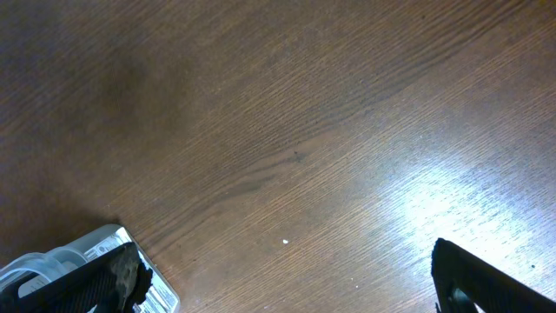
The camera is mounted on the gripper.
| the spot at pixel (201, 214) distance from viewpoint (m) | 0.272 |
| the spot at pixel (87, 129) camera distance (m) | 0.262 |
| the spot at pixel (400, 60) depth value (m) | 0.253 |
